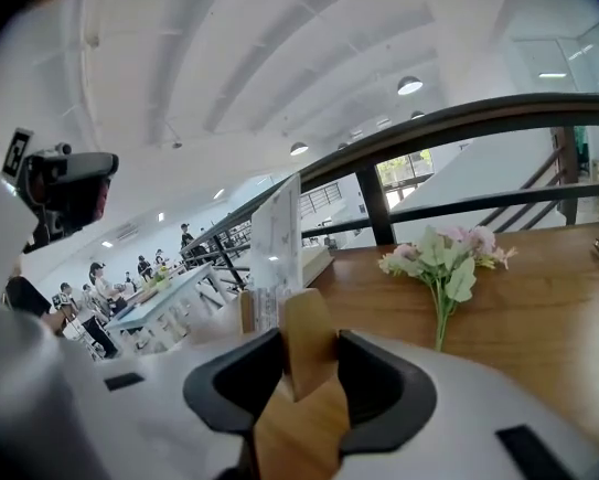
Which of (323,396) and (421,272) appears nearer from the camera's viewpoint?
(323,396)

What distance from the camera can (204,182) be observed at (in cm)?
433.4

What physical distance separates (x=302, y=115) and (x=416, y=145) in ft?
17.92

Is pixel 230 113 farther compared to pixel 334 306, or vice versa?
pixel 230 113

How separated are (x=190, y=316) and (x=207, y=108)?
4.25 metres

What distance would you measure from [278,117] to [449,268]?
557.8cm

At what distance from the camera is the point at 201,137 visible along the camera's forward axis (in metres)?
3.88

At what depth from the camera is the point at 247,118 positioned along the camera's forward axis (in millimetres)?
4004

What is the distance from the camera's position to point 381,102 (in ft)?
13.50

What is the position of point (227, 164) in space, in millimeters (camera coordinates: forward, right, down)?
(4557, -2137, -2212)

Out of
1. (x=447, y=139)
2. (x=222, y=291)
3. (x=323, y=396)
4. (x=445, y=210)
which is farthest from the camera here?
(x=222, y=291)

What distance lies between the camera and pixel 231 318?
442 millimetres

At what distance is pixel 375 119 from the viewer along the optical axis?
15.484 ft

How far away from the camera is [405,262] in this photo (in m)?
0.25

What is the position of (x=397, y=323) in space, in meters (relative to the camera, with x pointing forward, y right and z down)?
(0.190, 0.133, 0.116)

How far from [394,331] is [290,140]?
20.655ft

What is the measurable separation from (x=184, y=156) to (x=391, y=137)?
5.24 metres

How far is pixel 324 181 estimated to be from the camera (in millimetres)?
526

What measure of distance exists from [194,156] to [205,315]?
4.12m

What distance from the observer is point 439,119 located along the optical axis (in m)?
0.25

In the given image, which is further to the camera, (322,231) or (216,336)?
(322,231)

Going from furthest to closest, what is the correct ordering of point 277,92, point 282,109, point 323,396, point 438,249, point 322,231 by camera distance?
point 282,109, point 277,92, point 322,231, point 438,249, point 323,396

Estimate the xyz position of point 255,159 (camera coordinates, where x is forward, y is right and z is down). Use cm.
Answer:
(494.8, -141.6, -253.9)
